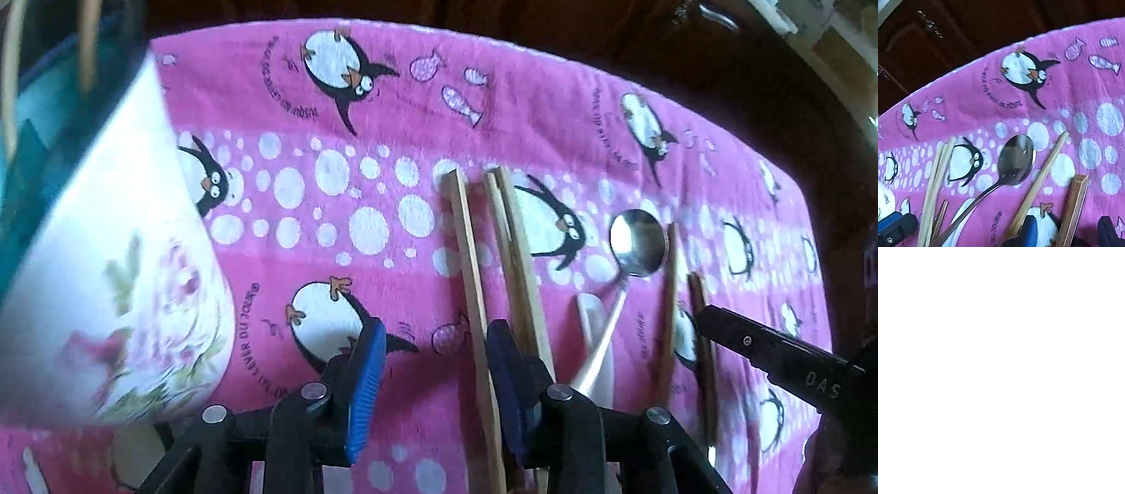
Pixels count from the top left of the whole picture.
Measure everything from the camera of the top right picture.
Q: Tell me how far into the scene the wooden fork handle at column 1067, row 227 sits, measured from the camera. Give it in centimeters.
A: Depth: 11.5 cm.
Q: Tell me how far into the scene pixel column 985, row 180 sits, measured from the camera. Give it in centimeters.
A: Depth: 18.3 cm.
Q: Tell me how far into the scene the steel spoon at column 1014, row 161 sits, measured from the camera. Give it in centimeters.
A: Depth: 16.7 cm.
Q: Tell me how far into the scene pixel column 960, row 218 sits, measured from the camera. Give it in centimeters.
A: Depth: 16.6 cm.
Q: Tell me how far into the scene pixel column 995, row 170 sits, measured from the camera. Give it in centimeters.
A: Depth: 18.2 cm.
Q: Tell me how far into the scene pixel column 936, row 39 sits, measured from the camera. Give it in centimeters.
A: Depth: 73.3 cm.
